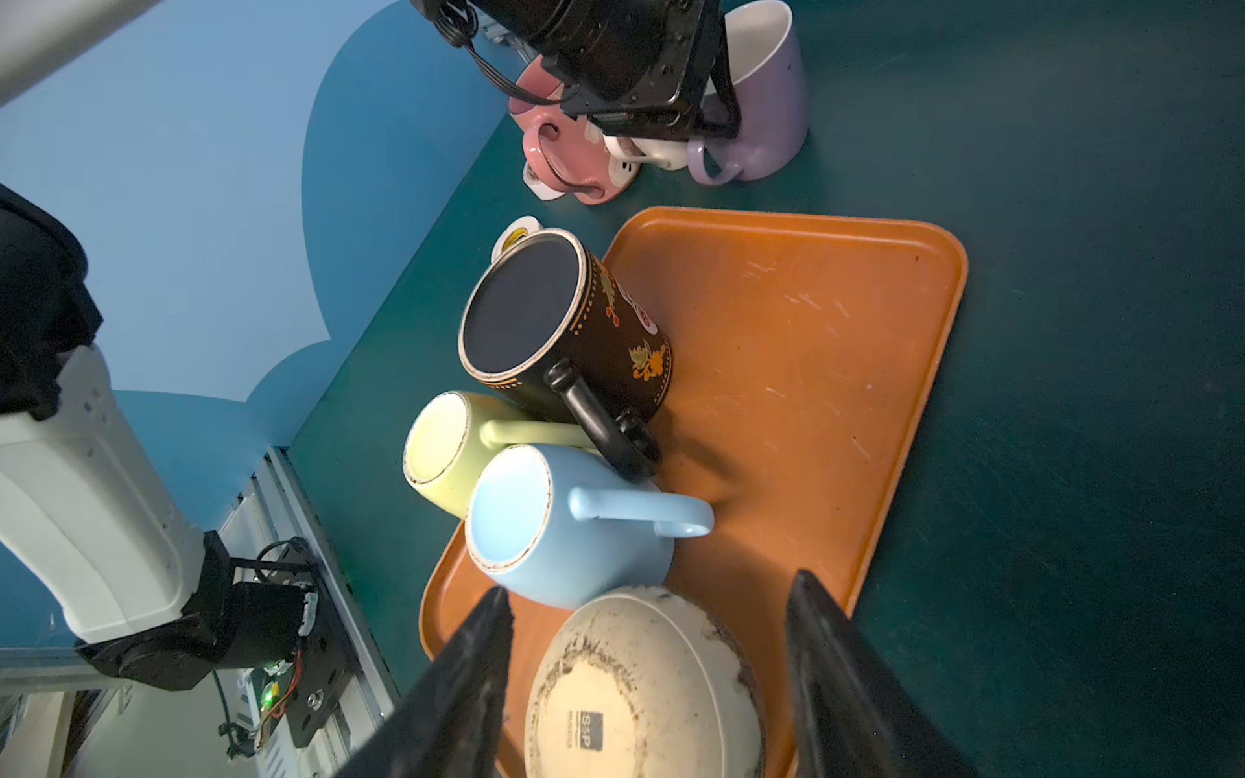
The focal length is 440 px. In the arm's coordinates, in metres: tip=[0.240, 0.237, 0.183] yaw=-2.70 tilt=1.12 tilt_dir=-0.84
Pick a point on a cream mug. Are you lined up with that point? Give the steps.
Cream mug: pixel (646, 687)
Where the gripper would land if it went straight down: (796, 646)
Offset right in the image: about -0.041 m
Offset up in the image: about -0.015 m
Image right, in the arm's axes = (cos(yaw), sin(yaw)) = (cos(-2.70), sin(-2.70)) = (-0.904, -0.427)
Image up, in the arm's axes = (-sin(yaw), cos(yaw)) = (0.427, -0.904)
Move = offset right * image right + offset up * image up = -0.041 * (-0.904, -0.427) + (-0.015) * (0.427, -0.904) = (0.031, 0.031) m
Goal = tip + move = (0.240, 0.237) + (0.031, 0.031) = (0.271, 0.268) m
Length of the move = sqrt(0.031^2 + 0.031^2) = 0.044 m
Lined up (within 0.02 m)? 0.044 >= 0.02, so no
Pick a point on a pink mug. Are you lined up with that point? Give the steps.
Pink mug: pixel (572, 155)
Where the gripper would land if it went straight down: (796, 646)
Offset right in the image: about -0.113 m
Offset up in the image: about 0.364 m
Image right, in the arm's axes = (cos(yaw), sin(yaw)) = (cos(-2.70), sin(-2.70)) = (-0.904, -0.427)
Image up, in the arm's axes = (-sin(yaw), cos(yaw)) = (0.427, -0.904)
Move = offset right * image right + offset up * image up = -0.113 * (-0.904, -0.427) + 0.364 * (0.427, -0.904) = (0.258, -0.281) m
Goal = tip + move = (0.240, 0.237) + (0.258, -0.281) = (0.498, -0.044) m
Length of the move = sqrt(0.258^2 + (-0.281)^2) = 0.381 m
Lined up (within 0.02 m)? 0.381 >= 0.02, so no
